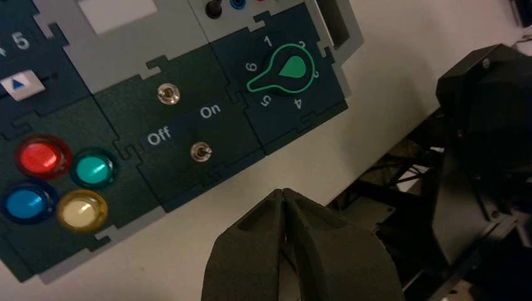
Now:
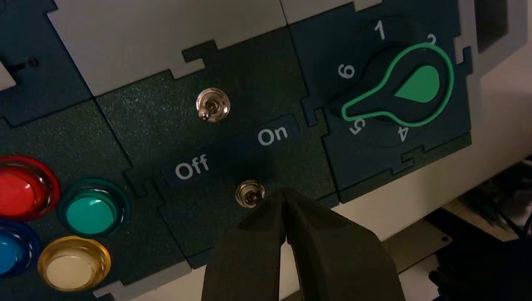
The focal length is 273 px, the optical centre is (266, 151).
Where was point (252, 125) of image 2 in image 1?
[196, 105]
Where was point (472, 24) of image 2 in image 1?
[325, 33]
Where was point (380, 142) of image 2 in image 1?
[284, 110]
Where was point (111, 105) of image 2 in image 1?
[103, 99]
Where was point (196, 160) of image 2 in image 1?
[161, 130]
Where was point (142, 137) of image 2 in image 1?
[124, 118]
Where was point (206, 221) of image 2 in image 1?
[173, 174]
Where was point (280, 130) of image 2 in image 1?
[214, 107]
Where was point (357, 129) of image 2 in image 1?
[266, 103]
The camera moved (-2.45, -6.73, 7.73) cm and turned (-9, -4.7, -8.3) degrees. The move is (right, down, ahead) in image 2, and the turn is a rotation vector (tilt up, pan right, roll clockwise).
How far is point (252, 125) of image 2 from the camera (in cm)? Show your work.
Same point in image 1: (196, 105)
Lens distortion: small
With the camera's turn undone = (196, 105) rotated by (9, 4.7, 8.3) degrees = (228, 52)
Parallax in y = 52 − 125 = -73 px
Pixels from centre = 52 − 151 = -99 px
Depth = (focal length × move down − pixels from centre × move ahead) ÷ parallax = (273 × (-6.73) − (-99) × 7.73) ÷ (-73) = (-1837.29 − (-765.27)) ÷ (-73) = -1072.02 ÷ (-73) = 14.7 cm
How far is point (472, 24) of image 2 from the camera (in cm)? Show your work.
Same point in image 1: (325, 33)
Lens distortion: small
With the camera's turn undone = (325, 33) rotated by (9, 4.7, 8.3) degrees = (377, -13)
Parallax in x = 377 − 472 = -95 px
Pixels from centre = 377 − 266 = 111 px
Depth = (focal length × move right − pixels from centre × move ahead) ÷ parallax = (273 × (-2.45) − 111 × 7.73) ÷ (-95) = (-668.85 − 858.03) ÷ (-95) = -1526.88 ÷ (-95) = 16.1 cm
